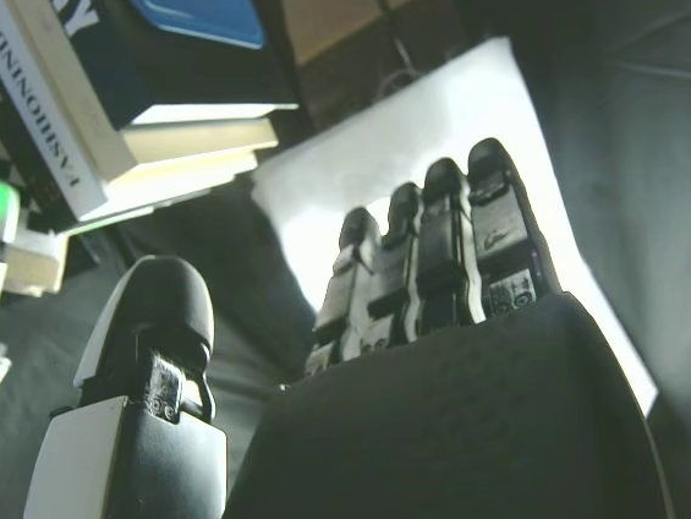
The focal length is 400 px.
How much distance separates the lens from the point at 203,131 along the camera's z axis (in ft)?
1.037

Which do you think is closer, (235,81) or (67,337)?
(235,81)

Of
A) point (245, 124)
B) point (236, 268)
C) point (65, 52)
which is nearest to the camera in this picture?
point (65, 52)

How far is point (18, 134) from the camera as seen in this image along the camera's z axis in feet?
0.892

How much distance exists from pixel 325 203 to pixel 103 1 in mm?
735

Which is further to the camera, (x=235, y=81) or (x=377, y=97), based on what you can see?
(x=377, y=97)

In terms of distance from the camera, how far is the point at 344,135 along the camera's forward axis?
89.9 centimetres

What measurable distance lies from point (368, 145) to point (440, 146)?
15.5cm

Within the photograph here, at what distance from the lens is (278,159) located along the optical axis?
969 mm

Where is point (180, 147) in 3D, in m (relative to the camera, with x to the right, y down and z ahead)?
(-0.115, -0.078, 0.290)

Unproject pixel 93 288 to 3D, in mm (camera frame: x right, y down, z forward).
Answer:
(-541, 63, 879)

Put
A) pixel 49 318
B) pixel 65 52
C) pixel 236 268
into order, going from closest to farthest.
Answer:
1. pixel 65 52
2. pixel 49 318
3. pixel 236 268

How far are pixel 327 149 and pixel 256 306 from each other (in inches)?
19.85

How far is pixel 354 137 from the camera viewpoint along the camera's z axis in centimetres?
89.3

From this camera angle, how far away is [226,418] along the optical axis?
1044 mm

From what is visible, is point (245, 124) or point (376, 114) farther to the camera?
point (376, 114)

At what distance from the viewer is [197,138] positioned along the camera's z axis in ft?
1.010

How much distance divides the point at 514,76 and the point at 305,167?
46.5 centimetres

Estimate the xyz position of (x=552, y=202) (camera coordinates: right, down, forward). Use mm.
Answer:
(404, -111, 784)

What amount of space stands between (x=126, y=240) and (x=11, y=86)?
2.448 ft

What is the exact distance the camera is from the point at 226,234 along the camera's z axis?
1132 mm

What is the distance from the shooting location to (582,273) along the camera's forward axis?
2.677ft

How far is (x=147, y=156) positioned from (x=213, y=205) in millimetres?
883
